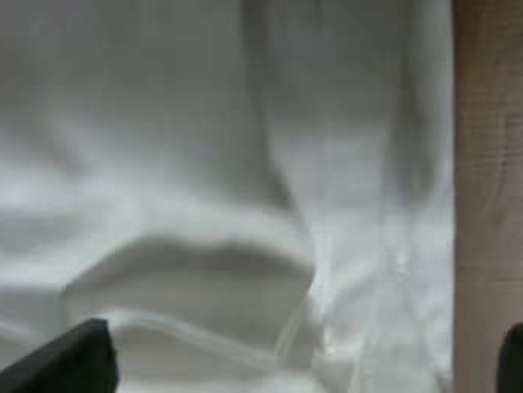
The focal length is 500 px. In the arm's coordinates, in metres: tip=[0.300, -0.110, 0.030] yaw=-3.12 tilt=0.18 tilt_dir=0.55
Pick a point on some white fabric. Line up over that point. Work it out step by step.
White fabric: pixel (135, 68)
Going straight down, the gripper lands at: (332, 220)
Gap right in the image ≈ -0.048 m
Gap up in the image ≈ 0.038 m
Image right, in the arm's axes = (cos(yaw), sin(yaw)) = (cos(-3.12), sin(-3.12)) = (-1.000, -0.022)
Image up, in the arm's axes = (-sin(yaw), cos(yaw)) = (0.022, -1.000)
Move = gap right × image right + gap up × image up = -0.048 × (-1.000, -0.022) + 0.038 × (0.022, -1.000) = (0.049, -0.037) m
New position = tip + move = (0.300, -0.110) + (0.049, -0.037) = (0.349, -0.147) m
Distance to move = √(0.049² + (-0.037)²) = 0.061 m
Lined up to begin with (within 0.02 m)? 0.061 ≥ 0.02, so no
